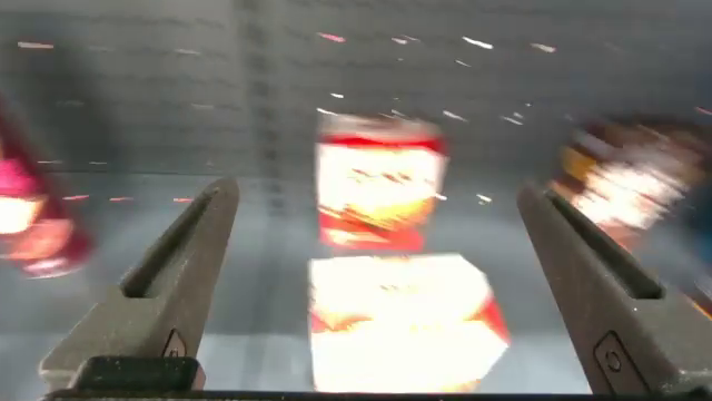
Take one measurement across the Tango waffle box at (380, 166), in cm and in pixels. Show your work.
Physical size ≈ 14.1 cm
Endpoints: (378, 248), (382, 119)
Size in the image = √((382 - 378)² + (248 - 119)²) = 129 px
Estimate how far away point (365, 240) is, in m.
0.402
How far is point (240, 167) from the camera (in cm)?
40.1
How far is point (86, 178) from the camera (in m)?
0.412
